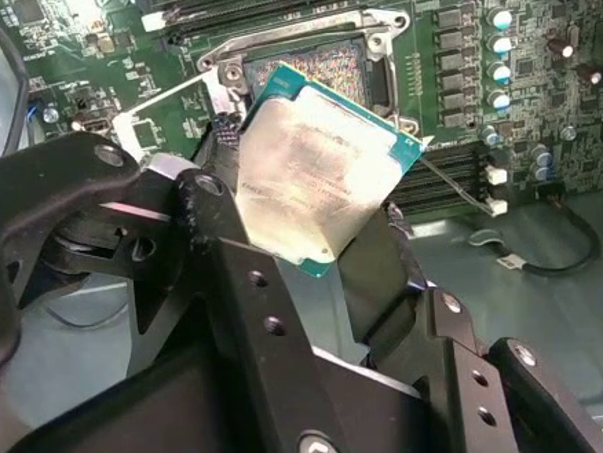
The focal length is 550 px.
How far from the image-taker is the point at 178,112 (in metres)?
0.279

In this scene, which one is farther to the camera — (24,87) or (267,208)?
(24,87)

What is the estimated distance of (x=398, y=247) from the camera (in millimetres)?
135

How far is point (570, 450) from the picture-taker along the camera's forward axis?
0.311ft

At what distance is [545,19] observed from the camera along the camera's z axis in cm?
26.1

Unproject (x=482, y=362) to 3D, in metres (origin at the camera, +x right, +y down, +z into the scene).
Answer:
(0.033, 0.025, 0.102)

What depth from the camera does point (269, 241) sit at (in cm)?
15.0

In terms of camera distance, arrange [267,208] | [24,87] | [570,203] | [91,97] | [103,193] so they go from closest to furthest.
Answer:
[103,193]
[267,208]
[24,87]
[91,97]
[570,203]

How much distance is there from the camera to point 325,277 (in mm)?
307

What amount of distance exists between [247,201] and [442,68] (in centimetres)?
16.3

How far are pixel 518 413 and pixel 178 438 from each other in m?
0.070

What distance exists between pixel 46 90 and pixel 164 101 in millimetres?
60

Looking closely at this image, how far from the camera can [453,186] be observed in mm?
307

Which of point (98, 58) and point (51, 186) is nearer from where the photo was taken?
point (51, 186)

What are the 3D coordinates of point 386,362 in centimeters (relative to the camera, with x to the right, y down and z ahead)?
(1.8, 2.9, 11.7)

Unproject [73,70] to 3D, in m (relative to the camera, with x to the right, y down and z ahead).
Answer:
(-0.114, -0.078, 0.264)

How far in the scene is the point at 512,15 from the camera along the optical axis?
0.851 ft

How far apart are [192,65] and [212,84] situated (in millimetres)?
17

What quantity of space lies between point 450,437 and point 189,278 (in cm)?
4.8

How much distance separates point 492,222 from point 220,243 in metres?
0.257

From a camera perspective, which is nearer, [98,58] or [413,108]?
[98,58]

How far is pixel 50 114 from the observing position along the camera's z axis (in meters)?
0.276

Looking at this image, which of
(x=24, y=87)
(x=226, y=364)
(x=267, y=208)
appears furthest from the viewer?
(x=24, y=87)
